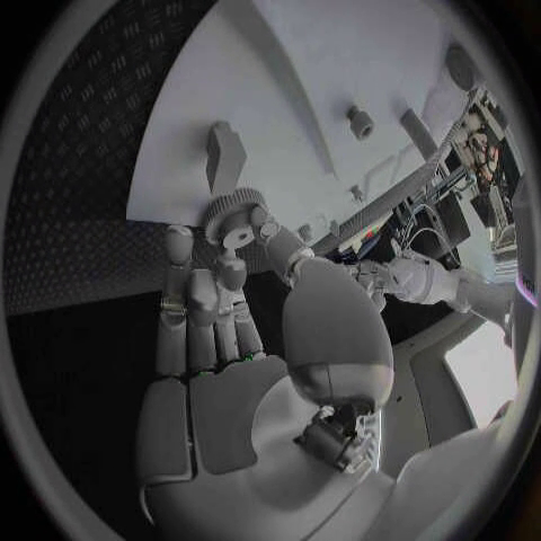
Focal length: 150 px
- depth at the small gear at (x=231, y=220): 11.3cm
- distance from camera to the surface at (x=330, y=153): 9.5cm
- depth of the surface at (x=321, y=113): 6.3cm
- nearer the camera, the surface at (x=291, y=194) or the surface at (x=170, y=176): the surface at (x=170, y=176)
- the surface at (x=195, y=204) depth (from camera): 10.2cm
